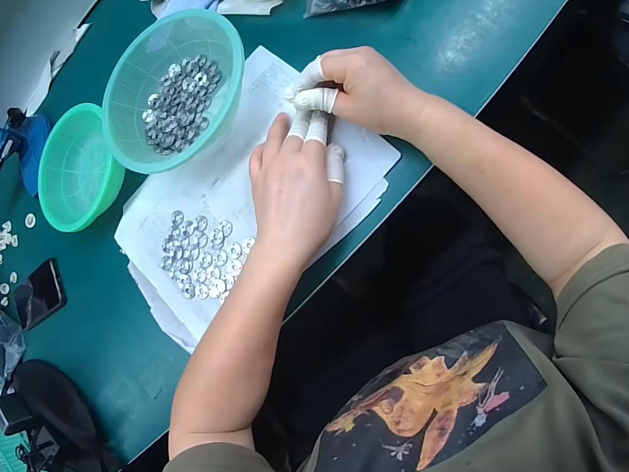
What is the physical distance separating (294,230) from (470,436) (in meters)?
0.213

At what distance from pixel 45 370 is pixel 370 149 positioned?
0.606 metres

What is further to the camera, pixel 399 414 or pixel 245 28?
pixel 245 28

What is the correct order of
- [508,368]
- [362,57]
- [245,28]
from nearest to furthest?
[508,368]
[362,57]
[245,28]

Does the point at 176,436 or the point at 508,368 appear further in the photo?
the point at 176,436

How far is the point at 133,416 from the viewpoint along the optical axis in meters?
0.411

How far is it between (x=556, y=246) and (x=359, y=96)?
0.210 m

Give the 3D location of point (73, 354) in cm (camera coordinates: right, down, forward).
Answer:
(-36.9, 18.9, 44.5)

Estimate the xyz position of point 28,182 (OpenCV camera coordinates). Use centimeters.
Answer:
(-47.7, -8.5, 46.0)

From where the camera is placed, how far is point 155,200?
1.300ft

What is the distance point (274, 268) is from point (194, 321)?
0.490ft

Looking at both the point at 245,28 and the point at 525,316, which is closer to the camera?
the point at 245,28

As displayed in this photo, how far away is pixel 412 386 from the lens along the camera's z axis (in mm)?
308

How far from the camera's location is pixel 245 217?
0.367 m

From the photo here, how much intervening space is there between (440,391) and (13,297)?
2.269 feet

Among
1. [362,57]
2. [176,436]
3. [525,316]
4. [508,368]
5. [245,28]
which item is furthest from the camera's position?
[525,316]

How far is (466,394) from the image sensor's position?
0.821ft

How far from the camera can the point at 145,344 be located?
402mm

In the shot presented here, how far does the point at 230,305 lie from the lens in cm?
30.7

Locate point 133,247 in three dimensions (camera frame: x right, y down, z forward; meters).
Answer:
(-0.221, 0.016, 0.404)

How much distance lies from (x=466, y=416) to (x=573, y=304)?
0.123 metres

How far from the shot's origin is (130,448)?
416 millimetres

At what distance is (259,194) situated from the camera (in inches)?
12.26
